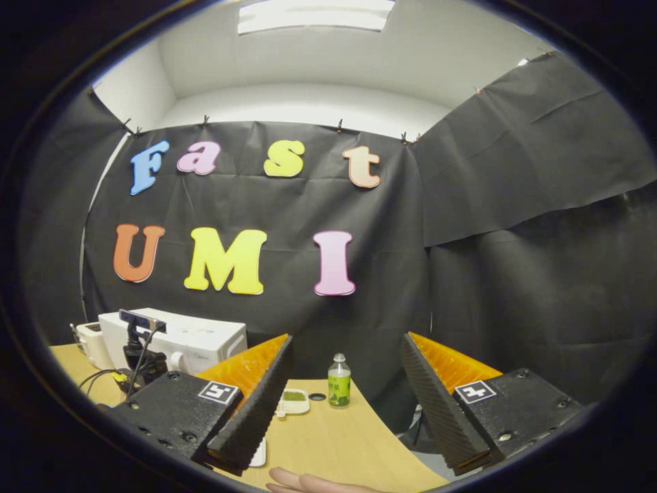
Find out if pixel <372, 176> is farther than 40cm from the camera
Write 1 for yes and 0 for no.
1
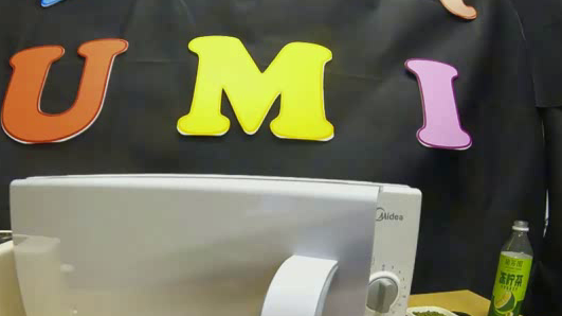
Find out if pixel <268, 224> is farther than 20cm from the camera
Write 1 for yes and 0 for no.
0
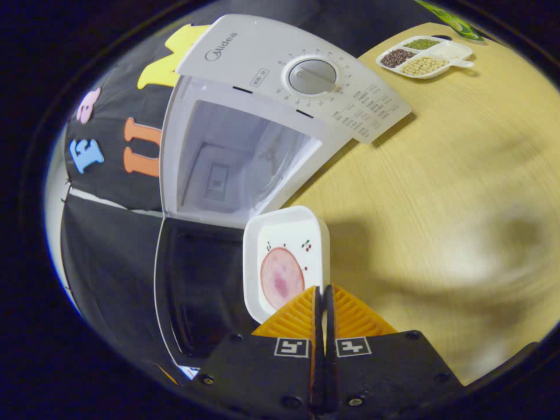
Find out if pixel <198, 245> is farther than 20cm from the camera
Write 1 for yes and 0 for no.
1
